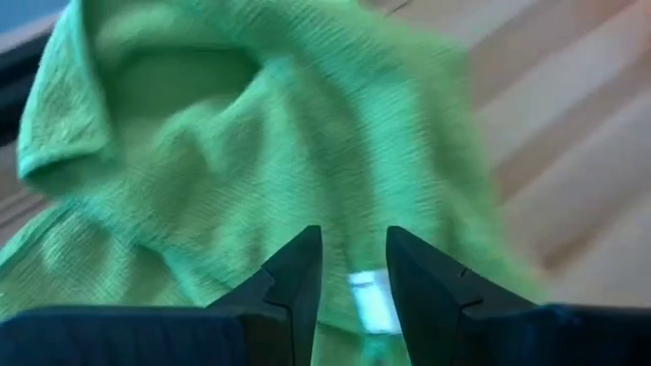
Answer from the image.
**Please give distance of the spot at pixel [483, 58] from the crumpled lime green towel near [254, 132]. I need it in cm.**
Around 12.1 cm.

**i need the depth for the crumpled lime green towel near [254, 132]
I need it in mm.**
Around 113 mm.

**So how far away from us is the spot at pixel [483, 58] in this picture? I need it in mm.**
Around 161 mm.

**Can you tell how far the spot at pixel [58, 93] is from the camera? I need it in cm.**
Around 10.6 cm.

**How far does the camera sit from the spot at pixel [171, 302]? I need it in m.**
Around 0.117 m.

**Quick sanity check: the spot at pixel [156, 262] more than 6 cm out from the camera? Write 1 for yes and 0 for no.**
1

